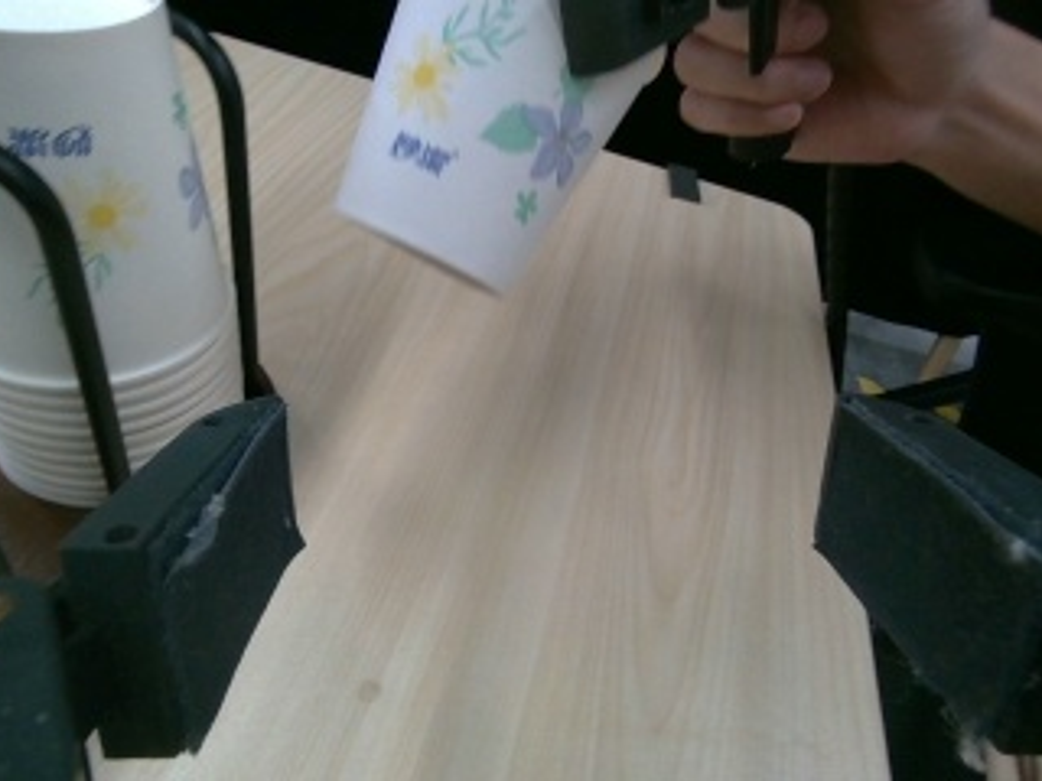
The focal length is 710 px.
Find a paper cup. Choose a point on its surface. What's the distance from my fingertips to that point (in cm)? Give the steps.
Where the fingertips would meet: at (549, 437), depth ~ 11.4 cm
Paper cup: at (486, 128), depth ~ 17.1 cm
Ahead = object depth - fingertip depth = 17.1 - 11.4 = 5.7 cm
Right of the fingertips ~ -1.0 cm
Down from the fingertips ~ -7.1 cm
Straight-line distance = sqrt(ahead**2 + right**2 + down**2) = sqrt(5.7**2 + (-1.0)**2 + (-7.1)**2) = 9.2 cm
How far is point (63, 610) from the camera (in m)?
0.064
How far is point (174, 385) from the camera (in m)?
0.187
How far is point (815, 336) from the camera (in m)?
0.375
